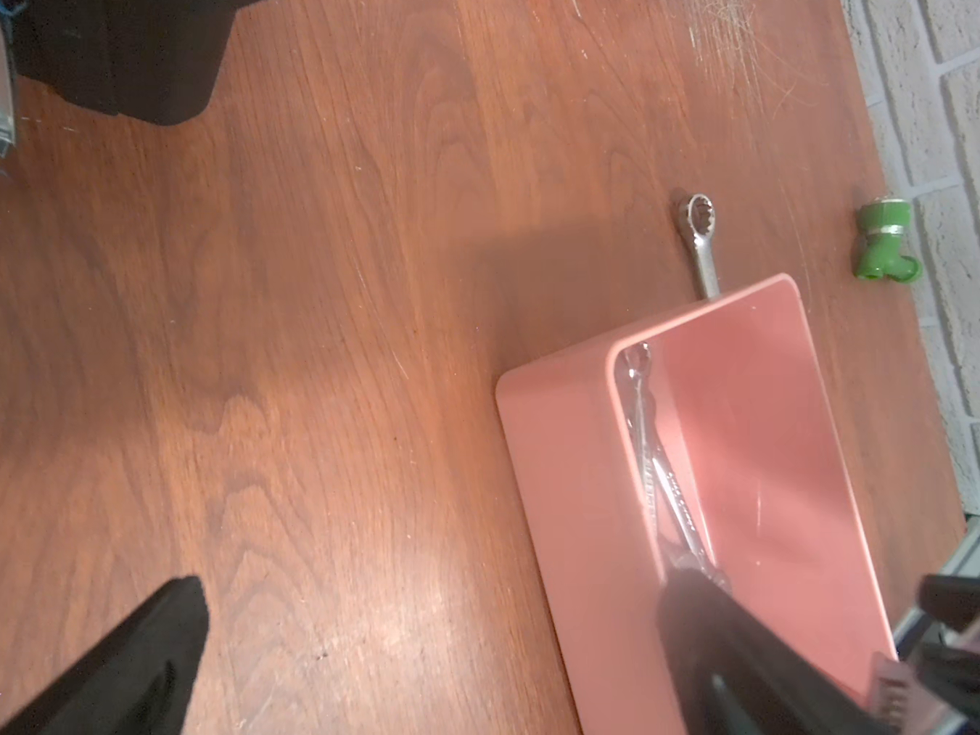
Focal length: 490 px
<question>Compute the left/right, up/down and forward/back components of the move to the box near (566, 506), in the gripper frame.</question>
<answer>right by 5.6cm, down by 8.6cm and forward by 9.4cm</answer>
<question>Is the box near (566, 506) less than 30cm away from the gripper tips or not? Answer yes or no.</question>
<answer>yes</answer>
